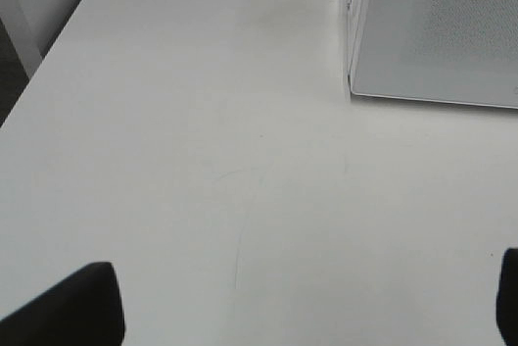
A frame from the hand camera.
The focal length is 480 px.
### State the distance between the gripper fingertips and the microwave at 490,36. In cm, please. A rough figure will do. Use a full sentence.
The distance from the fingertips to the microwave at 490,36 is 43 cm.

